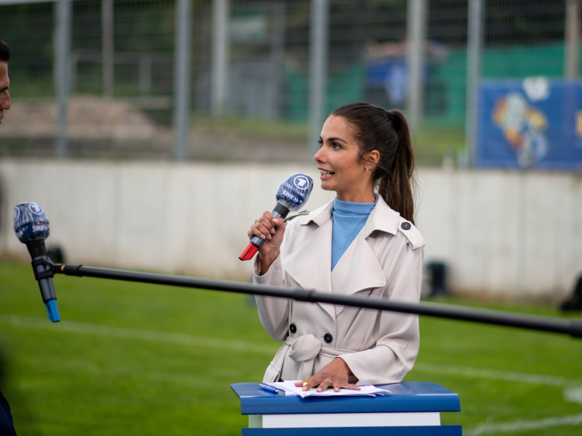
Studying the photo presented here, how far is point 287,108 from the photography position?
29110 mm

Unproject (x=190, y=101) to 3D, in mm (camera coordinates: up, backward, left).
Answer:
(2123, -31111, 1833)

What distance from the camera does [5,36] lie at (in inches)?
1332

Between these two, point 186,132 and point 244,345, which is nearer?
point 244,345

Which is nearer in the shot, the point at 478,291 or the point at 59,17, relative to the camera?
the point at 478,291

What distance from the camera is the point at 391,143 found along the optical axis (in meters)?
7.28

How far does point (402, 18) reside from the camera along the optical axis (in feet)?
88.4

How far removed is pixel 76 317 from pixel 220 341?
3185 millimetres

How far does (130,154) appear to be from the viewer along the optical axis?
32164mm

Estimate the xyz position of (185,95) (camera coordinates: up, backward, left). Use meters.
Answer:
(2.25, -31.13, 1.94)

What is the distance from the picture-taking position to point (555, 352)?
1840cm

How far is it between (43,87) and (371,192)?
26.6 m

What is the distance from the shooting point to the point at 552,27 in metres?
24.8

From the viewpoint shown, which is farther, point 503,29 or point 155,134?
point 155,134

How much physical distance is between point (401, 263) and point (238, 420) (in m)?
6.41

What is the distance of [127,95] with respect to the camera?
3207 centimetres

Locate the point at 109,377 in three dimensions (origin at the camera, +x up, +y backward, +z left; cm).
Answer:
(-143, -1526, 162)

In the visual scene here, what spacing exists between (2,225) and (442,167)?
2364 centimetres

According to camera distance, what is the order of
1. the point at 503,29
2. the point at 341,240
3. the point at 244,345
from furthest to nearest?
1. the point at 503,29
2. the point at 244,345
3. the point at 341,240

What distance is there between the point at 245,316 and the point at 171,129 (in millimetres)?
9340

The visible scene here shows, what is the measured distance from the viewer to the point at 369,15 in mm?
27511

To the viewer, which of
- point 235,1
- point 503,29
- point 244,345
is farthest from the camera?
point 235,1

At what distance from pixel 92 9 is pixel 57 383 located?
19.1m
